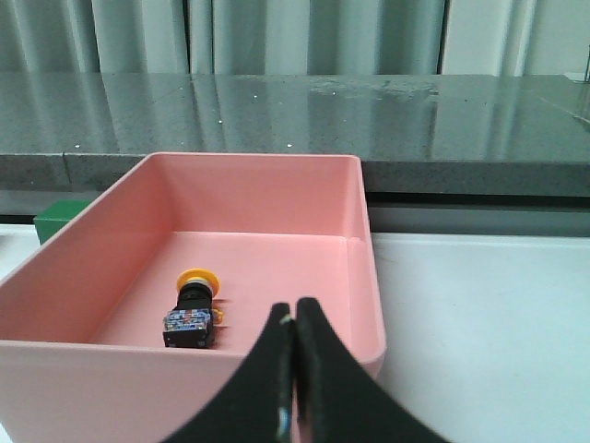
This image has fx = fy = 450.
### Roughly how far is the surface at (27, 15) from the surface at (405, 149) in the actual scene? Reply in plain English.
Between the surface at (27, 15) and the surface at (405, 149), the distance is 99.4 cm.

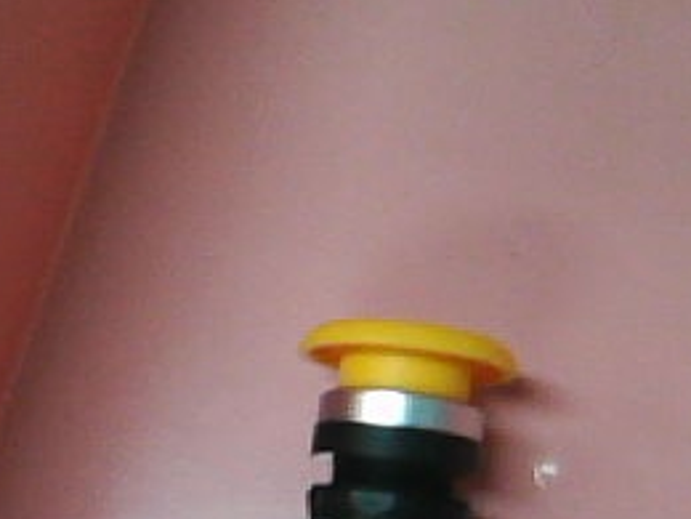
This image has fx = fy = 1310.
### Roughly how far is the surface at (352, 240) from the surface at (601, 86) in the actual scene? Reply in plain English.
Between the surface at (352, 240) and the surface at (601, 86), the distance is 5.9 cm.

